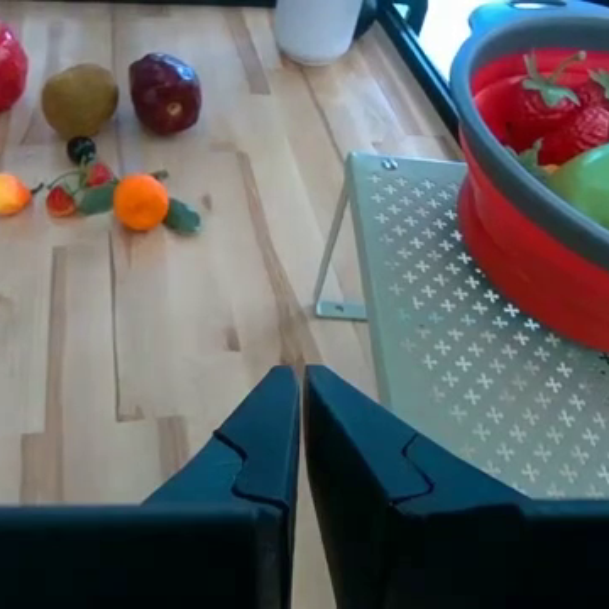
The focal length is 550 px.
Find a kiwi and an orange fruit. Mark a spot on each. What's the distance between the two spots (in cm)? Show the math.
Kiwi: at (80, 95), depth ≈ 47.7 cm
Orange fruit: at (139, 197), depth ≈ 42.5 cm
Offset in the image plane ≈ 11.7 cm
Depth offset = 47.7 - 42.5 = 5.2 cm
Straight-line distance = √(offset in the image plane² + depth offset²) = √(11.7² + 5.2²) = 12.8 cm
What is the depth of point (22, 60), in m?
0.51
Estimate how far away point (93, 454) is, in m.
0.33
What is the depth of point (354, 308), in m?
0.42
